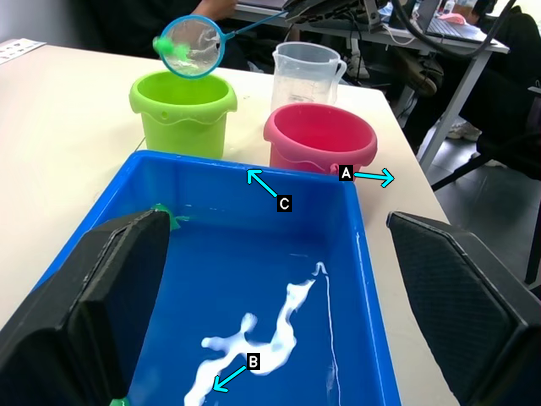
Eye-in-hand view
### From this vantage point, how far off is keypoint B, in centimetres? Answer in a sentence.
The distance from the camera to keypoint B comes out to 20 cm.

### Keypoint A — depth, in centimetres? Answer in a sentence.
The camera is separated from keypoint A by 44 cm.

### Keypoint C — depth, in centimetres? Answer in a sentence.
Seen from the camera, keypoint C lies at a depth of 29 cm.

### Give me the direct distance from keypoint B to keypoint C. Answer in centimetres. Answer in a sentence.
In the real scene, keypoint B and keypoint C are separated by 16 cm, point to point.

